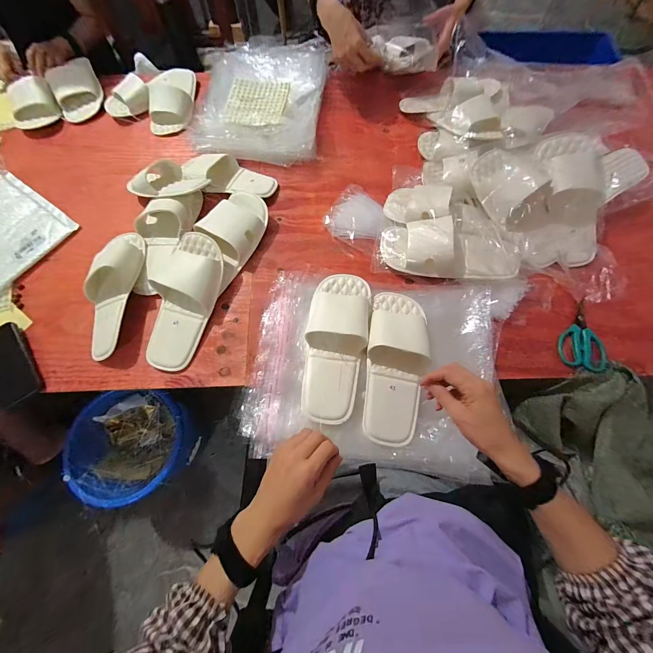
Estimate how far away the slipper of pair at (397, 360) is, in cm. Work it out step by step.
Opposite edges: (403, 294), (393, 447)
True span parallel to the image plane ≈ 26.9 cm
Span in the image = √((403 − 393)² + (447 − 294)²) = 153 px
Focal length ≈ 280 px
Depth = focal length × true span / span in the image = 280 × 26.9 / 153 = 49.2 cm
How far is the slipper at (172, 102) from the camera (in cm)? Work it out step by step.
Opposite edges: (172, 69), (172, 135)
True span parallel to the image plane ≈ 17.7 cm
Span in the image = 135 − 69 = 66 px
Depth = focal length × true span / span in the image = 280 × 17.7 / 66 = 75.1 cm
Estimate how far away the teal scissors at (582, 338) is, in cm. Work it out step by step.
Opposite edges: (577, 306), (607, 368)
True span parallel to the image plane ≈ 13.7 cm
Span in the image = √((607 − 577)² + (368 − 306)²) = 69 px
Depth = focal length × true span / span in the image = 280 × 13.7 / 69 = 55.6 cm
